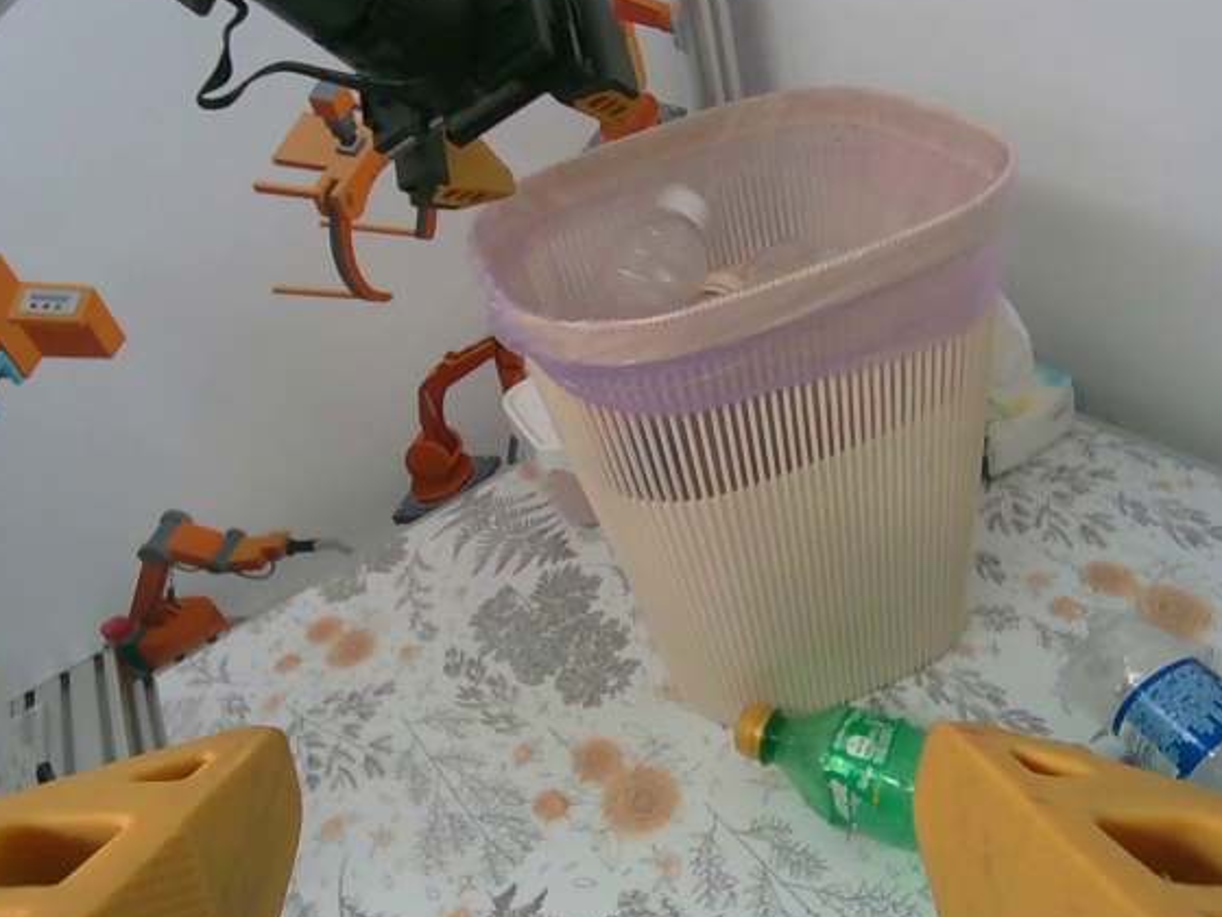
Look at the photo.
**Estimate the width of the bin located at (819,479): is it above 40 cm? Reply YES or NO.**
NO.

**On the screen, which way vertically is the orange cap located at (751,732) from the bin located at (819,479)? Up or down?**
Down.

**Which lateral direction should the bin located at (819,479) be displaced in so that it is horizontally centred in the frame, the camera remaining stationary?**
Left.

